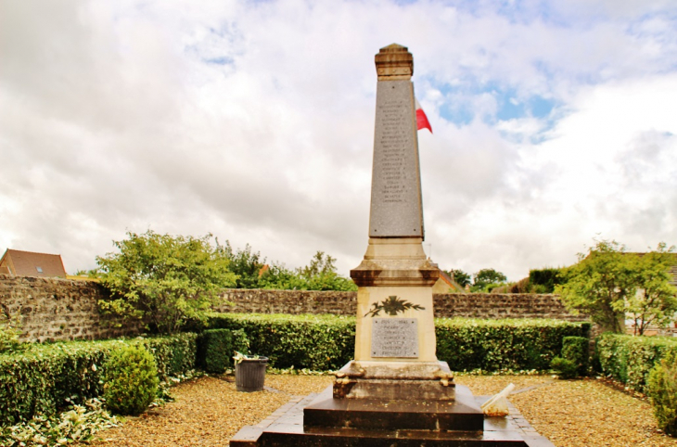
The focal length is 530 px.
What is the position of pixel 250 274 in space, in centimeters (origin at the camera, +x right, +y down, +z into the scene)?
(-343, 201, 2072)

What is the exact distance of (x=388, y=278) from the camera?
19.5 feet

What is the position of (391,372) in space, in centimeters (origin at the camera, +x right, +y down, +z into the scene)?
(57, 160, 570)

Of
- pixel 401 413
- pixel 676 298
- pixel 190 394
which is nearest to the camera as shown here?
pixel 401 413

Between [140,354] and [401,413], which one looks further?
[140,354]

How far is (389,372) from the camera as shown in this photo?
5703 mm

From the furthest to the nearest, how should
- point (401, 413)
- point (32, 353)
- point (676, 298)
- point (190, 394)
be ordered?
1. point (676, 298)
2. point (190, 394)
3. point (32, 353)
4. point (401, 413)

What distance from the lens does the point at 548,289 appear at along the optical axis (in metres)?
18.7

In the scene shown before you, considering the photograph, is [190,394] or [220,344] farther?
[220,344]

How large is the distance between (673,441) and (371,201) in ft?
14.8

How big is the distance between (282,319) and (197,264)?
2.65 m

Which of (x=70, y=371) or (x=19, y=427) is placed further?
(x=70, y=371)

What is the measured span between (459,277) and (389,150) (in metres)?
58.8

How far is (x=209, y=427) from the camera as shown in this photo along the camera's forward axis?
695 cm

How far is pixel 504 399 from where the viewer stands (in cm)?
623

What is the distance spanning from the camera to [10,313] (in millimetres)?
8047

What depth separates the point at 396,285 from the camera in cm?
596

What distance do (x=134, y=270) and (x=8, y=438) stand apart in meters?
5.67

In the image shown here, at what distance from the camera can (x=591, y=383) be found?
11.0 m

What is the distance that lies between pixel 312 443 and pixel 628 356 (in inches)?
298

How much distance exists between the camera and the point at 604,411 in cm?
808

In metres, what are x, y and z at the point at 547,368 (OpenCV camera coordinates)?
(5.05, 3.51, 12.80)

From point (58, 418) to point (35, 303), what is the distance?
285 centimetres
